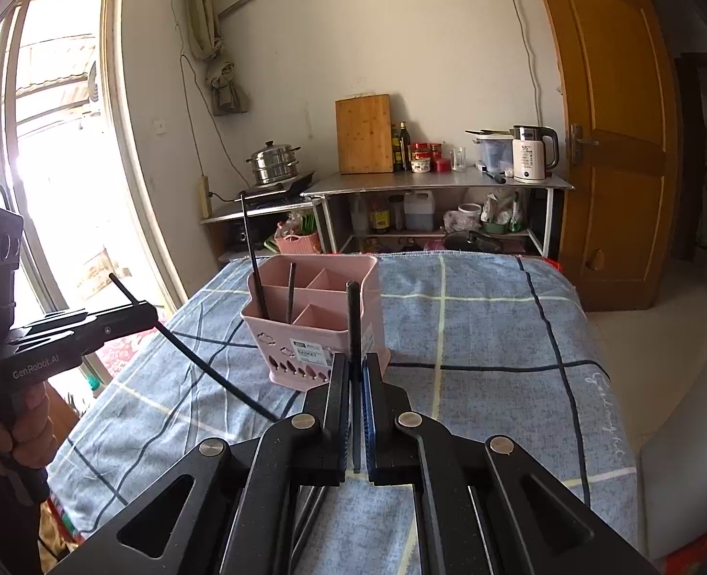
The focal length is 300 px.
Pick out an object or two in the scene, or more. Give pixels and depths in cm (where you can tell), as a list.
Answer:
- black chopstick (201, 360)
- pink divided caddy (278, 327): 30.0 cm

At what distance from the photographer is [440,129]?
1354mm

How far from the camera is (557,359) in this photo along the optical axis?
0.301 metres

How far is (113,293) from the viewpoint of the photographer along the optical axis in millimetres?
2665

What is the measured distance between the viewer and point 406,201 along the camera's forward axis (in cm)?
149.6

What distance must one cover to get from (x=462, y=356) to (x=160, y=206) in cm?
147.0

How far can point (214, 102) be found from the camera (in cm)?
139.3

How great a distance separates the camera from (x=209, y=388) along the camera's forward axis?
0.361 m

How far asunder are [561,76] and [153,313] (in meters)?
1.515

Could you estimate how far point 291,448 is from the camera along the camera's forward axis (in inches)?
2.66

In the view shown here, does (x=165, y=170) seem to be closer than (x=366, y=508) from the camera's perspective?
No

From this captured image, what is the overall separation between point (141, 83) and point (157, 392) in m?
1.483

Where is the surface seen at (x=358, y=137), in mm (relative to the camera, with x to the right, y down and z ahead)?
(28, -809, 1447)

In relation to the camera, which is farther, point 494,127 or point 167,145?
point 494,127

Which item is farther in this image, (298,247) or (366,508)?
(298,247)

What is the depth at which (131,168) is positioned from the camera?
1.052 meters

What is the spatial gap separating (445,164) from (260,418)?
1416 mm

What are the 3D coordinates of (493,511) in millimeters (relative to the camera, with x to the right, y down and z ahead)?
(33, 53, 49)
